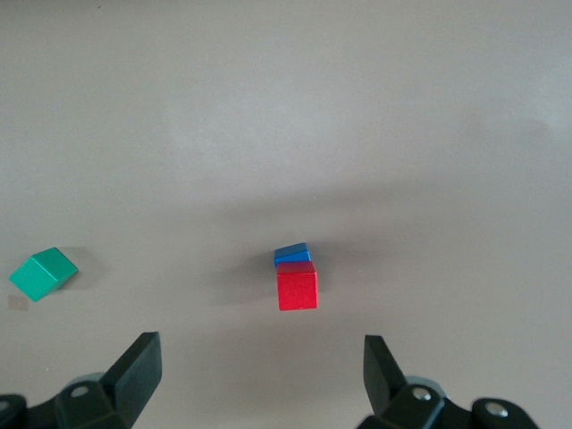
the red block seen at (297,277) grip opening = 4.9 centimeters
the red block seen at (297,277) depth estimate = 42.9 centimeters
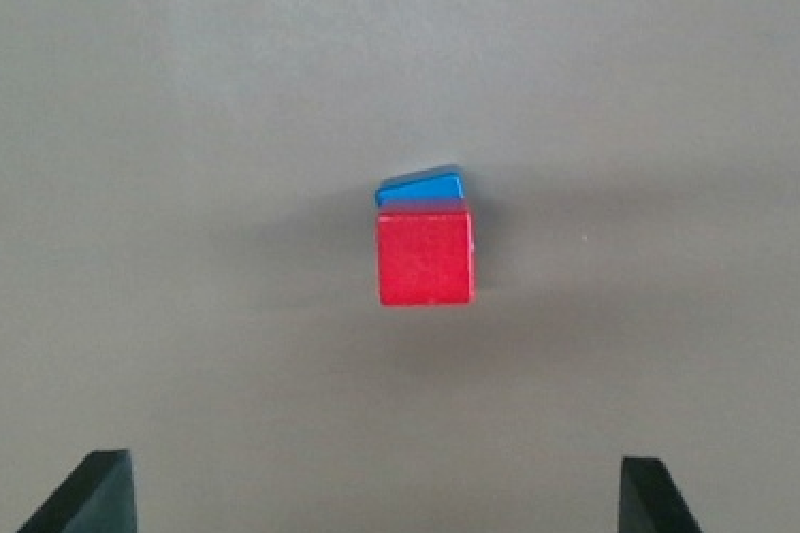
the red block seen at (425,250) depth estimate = 43.1 centimeters
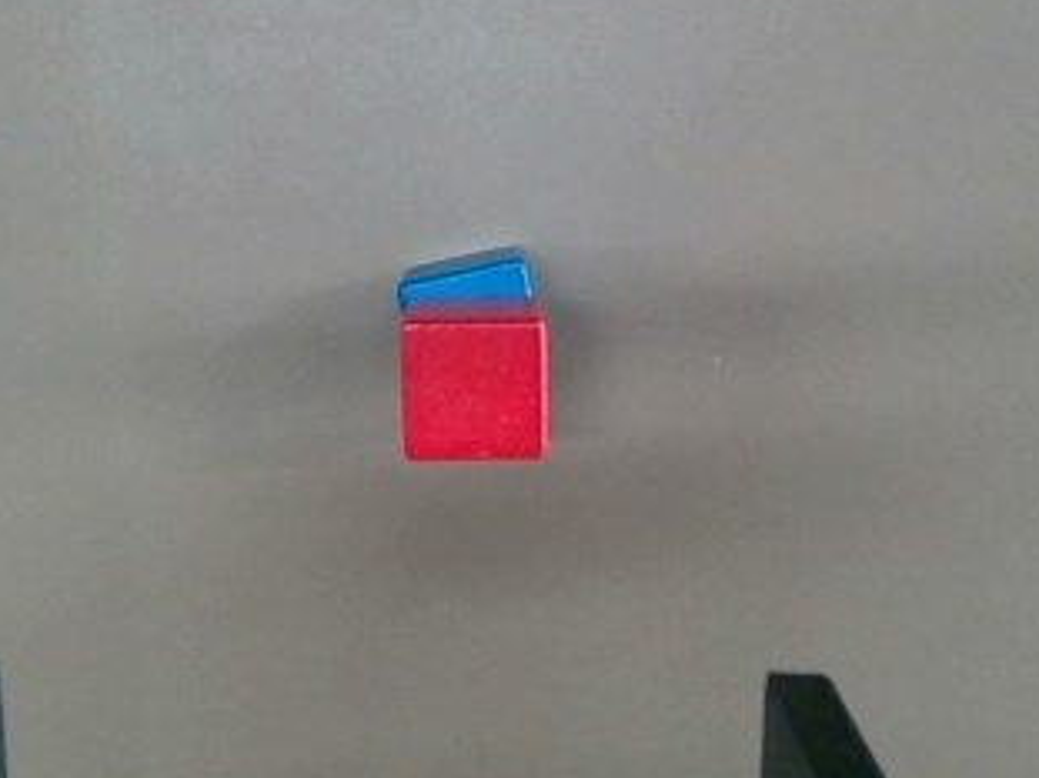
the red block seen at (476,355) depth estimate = 44.0 centimeters
